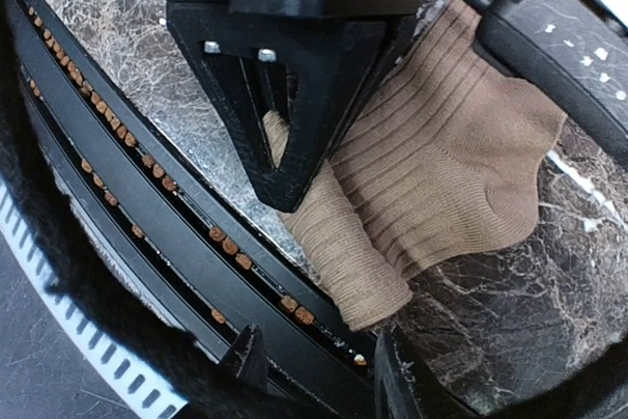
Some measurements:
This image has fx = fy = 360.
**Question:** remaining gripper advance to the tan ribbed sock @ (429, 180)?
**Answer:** To be level with the tan ribbed sock @ (429, 180), the gripper must still advance 59mm.

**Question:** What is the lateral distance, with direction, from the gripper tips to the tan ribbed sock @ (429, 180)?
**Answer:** Lining my fingers up with the tan ribbed sock @ (429, 180) takes a sideways move of 43mm right.

